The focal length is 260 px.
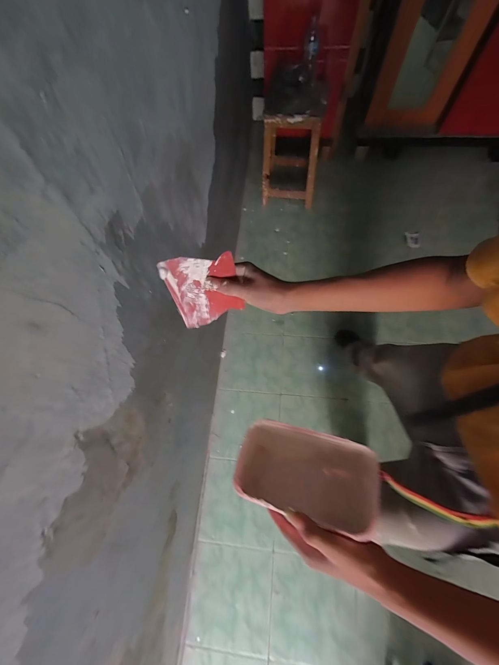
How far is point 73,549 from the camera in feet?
1.242

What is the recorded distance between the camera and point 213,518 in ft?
3.508

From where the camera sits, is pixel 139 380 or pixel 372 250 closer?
pixel 139 380

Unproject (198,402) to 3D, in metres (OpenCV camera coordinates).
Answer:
(-0.186, 0.258, 0.965)

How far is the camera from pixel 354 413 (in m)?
1.159

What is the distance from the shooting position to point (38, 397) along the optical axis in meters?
0.307

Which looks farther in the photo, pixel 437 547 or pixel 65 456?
pixel 437 547

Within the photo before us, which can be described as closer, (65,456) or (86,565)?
(65,456)

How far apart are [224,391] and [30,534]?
0.951 meters

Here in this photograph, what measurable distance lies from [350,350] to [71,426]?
1.119 metres

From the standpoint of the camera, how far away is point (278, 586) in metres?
0.983

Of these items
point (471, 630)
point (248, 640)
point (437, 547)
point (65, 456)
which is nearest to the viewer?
point (471, 630)

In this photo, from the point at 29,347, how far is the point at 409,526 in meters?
0.676

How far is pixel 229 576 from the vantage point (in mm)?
991

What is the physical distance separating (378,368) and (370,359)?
0.064 metres

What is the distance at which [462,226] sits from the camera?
1505 mm

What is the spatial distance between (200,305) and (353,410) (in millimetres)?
988

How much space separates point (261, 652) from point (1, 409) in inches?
48.79

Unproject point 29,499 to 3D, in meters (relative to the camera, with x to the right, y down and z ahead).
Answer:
(-0.254, 0.193, 0.304)

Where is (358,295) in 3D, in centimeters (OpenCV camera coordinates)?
(16.3, -5.5, 39.6)

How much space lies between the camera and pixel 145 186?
1.692ft

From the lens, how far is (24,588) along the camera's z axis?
30.4cm

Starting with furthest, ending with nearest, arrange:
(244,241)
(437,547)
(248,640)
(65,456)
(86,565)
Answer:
1. (244,241)
2. (248,640)
3. (437,547)
4. (86,565)
5. (65,456)
